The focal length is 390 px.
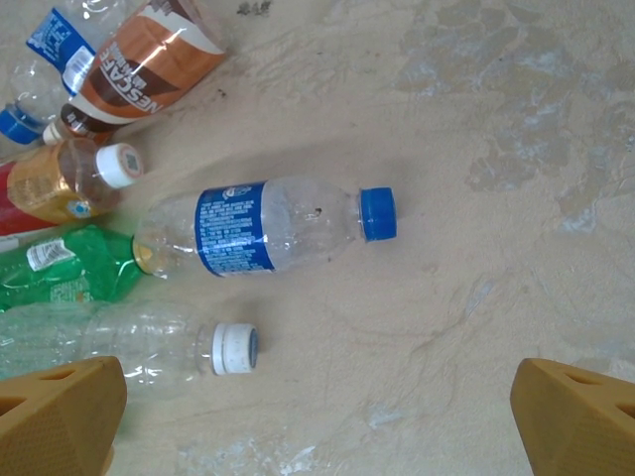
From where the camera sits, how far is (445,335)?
0.232 metres

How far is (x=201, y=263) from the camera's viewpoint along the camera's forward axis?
0.230 metres

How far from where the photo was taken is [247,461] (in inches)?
9.98

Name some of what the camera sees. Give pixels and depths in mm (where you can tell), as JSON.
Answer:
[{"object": "blue-capped bottle", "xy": [263, 228], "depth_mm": 215}, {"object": "clear white-capped bottle", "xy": [150, 347]}]

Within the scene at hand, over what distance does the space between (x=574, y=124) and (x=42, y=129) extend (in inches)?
15.96

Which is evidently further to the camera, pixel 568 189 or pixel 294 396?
pixel 294 396

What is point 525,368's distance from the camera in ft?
0.289

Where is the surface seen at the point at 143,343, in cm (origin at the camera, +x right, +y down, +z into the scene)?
(-9.8, 6.2, 22.2)

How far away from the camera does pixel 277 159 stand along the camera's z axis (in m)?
0.281

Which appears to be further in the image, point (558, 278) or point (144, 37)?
point (144, 37)

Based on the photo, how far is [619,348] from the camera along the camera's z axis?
0.676 ft

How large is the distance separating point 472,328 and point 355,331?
7.0 cm

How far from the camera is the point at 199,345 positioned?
23.5 centimetres

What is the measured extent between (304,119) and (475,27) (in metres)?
0.128

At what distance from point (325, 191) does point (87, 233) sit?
0.599 ft

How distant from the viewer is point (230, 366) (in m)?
0.235

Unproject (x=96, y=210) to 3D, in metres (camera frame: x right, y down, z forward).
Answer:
(-0.162, -0.018, 0.288)
